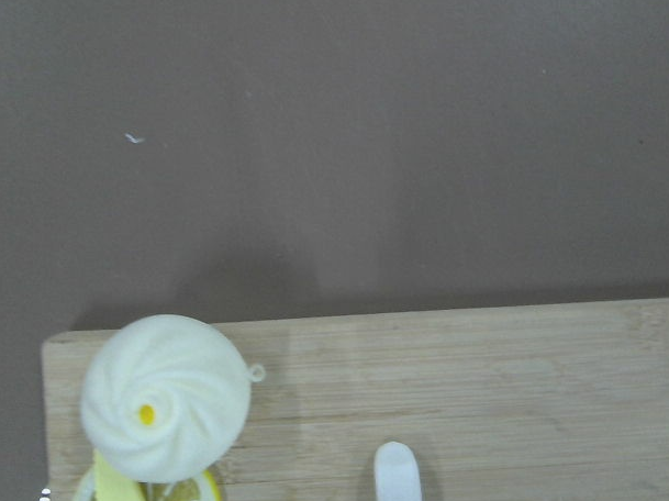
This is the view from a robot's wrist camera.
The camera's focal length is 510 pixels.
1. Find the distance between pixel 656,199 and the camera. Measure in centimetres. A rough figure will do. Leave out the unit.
22
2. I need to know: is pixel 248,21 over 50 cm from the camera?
no
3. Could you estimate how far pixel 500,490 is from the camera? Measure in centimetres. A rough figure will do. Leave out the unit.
21
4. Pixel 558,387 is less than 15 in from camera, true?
yes
